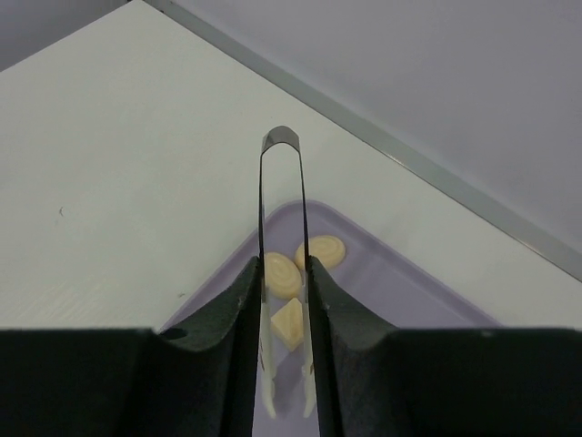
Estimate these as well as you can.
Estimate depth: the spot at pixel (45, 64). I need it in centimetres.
37.6 centimetres
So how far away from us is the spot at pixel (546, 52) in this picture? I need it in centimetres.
20.9 centimetres
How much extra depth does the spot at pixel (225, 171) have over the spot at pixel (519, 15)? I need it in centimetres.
10.5 centimetres
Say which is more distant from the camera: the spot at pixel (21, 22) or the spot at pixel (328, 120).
the spot at pixel (21, 22)
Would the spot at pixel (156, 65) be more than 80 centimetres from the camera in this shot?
no
